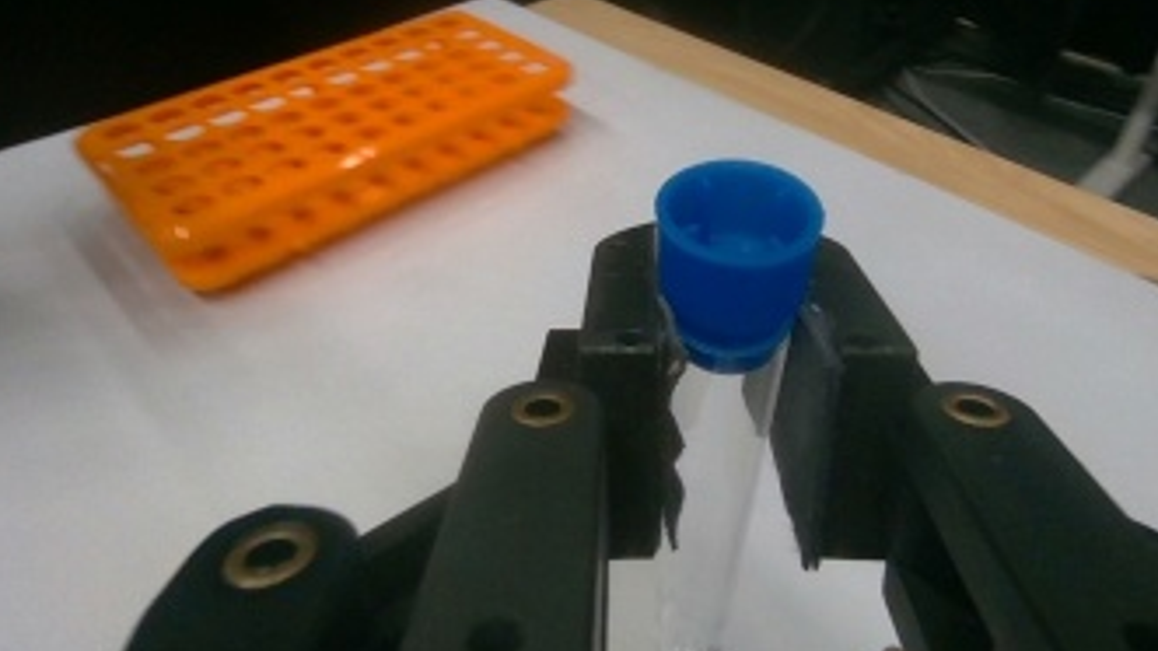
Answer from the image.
Distance of the orange rack seen at (x=246, y=169) from the lens, in cm? Tell me briefly. Approximately 36.4 centimeters.
Tell me how long the orange rack seen at (x=246, y=169) is, end to end. In cm, please. Answer in a sentence. It's about 23.7 centimeters long.
Judging from the image, how far is the orange rack seen at (x=246, y=169) from the blue-capped test tube seen at (x=739, y=215), in cm? Answer in a sentence. The distance is about 34.8 centimeters.
